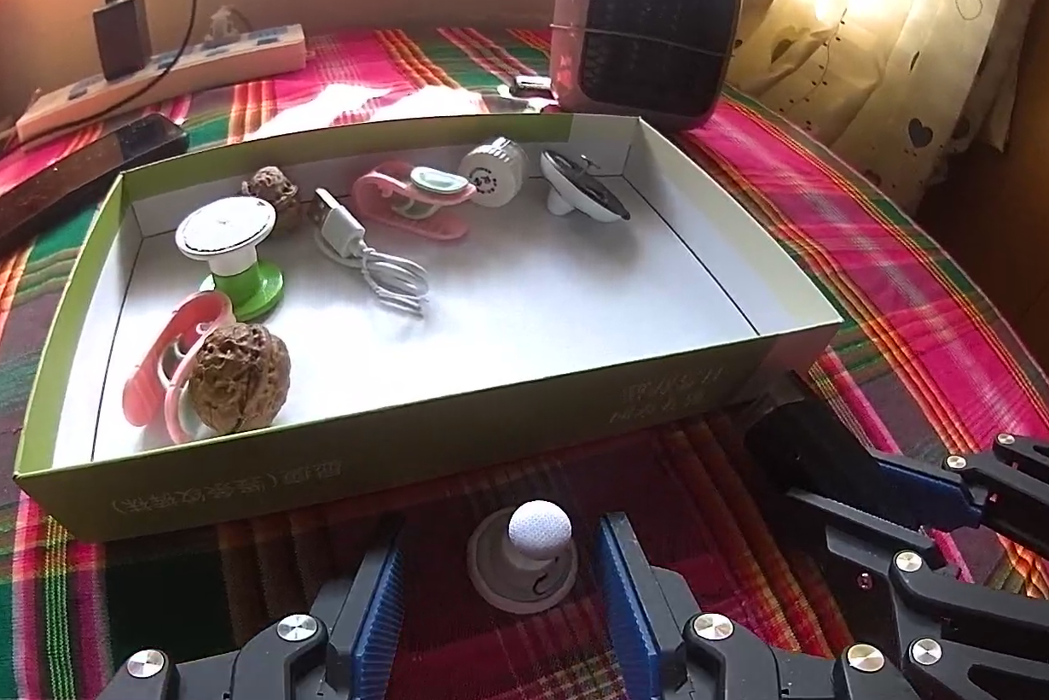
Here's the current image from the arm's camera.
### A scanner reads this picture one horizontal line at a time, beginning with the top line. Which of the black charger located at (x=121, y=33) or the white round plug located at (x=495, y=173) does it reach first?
the black charger

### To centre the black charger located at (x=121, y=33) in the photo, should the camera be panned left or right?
left

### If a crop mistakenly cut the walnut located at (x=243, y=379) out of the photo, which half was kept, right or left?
right

